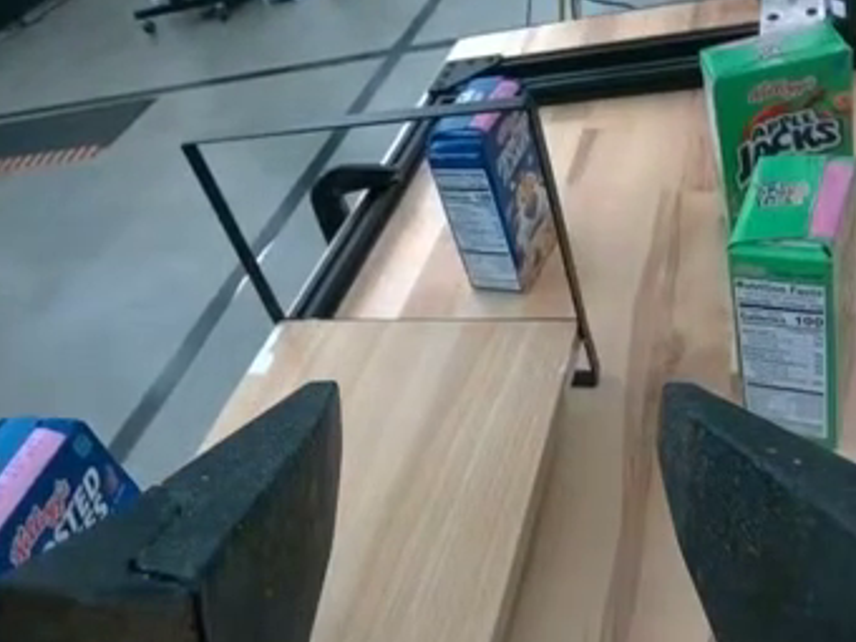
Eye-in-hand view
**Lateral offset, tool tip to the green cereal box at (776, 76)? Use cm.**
right by 17.8 cm

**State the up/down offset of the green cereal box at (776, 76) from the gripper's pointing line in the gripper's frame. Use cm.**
up by 0.6 cm

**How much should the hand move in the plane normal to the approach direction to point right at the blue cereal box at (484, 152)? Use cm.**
right by 2.2 cm / down by 4.1 cm

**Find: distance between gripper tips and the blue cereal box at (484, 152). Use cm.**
38.1 cm

